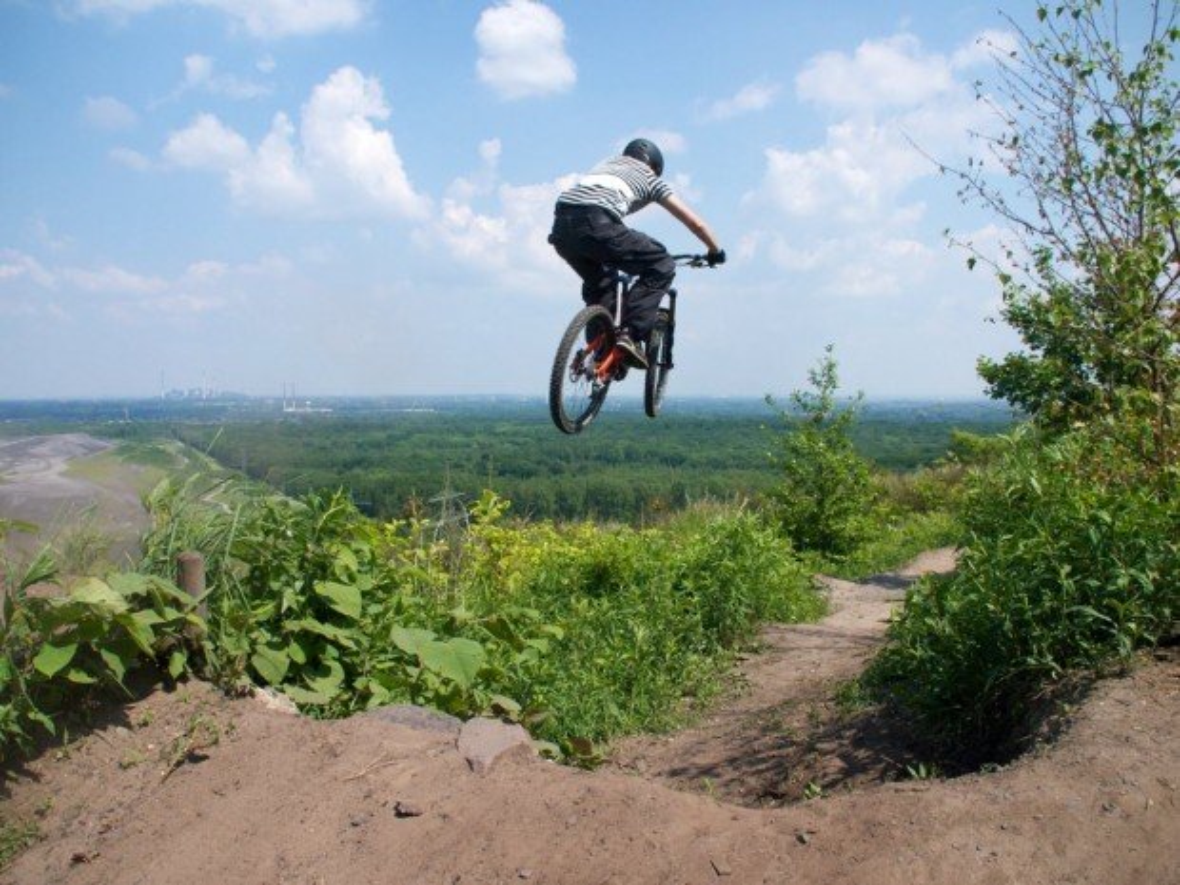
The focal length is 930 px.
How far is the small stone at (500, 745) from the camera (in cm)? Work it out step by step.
Edge pixels: (456, 745), (534, 745)
True size ≈ 28.8 cm
Apparent size = 534 - 456 = 78 px
Distance from the camera = focal length × true size / apparent size = 930 × 28.8 / 78 = 343.4 cm
